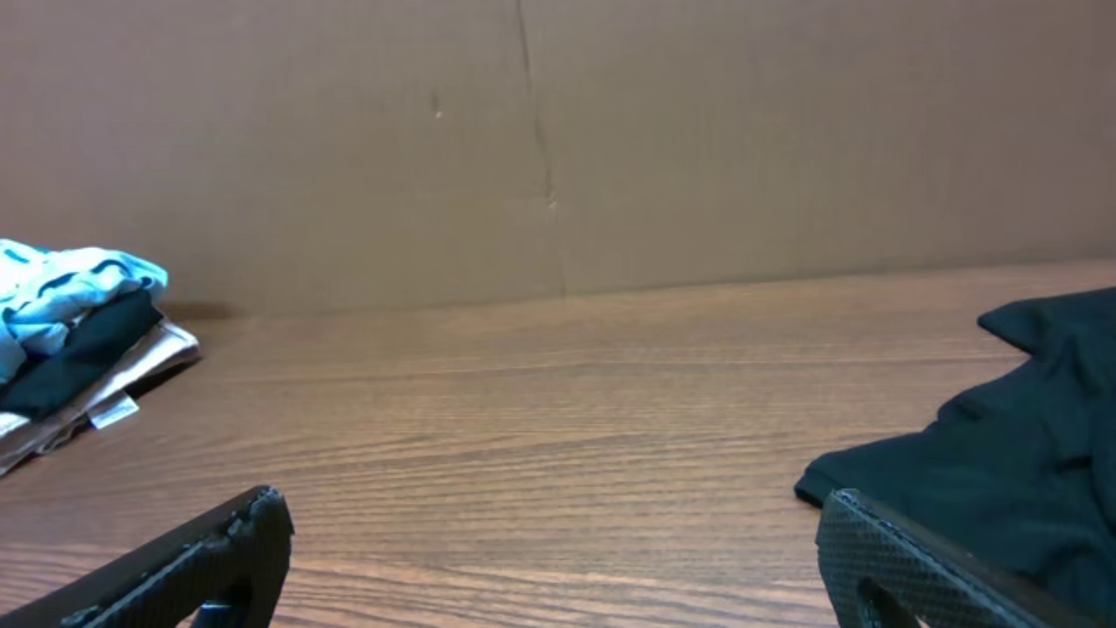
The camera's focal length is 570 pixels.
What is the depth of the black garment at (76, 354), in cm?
52.1
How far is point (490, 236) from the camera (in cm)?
63.5
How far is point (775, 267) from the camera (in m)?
0.602
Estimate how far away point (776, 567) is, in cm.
29.3
